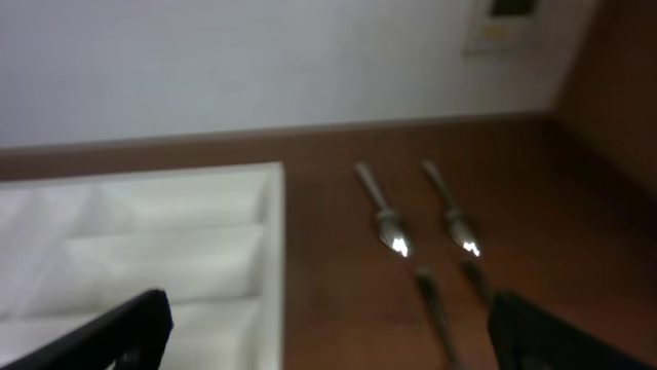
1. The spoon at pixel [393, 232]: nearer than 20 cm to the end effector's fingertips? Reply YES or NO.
NO
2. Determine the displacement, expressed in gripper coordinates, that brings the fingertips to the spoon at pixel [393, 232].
9.0 cm right / 17.7 cm down / 31.3 cm forward
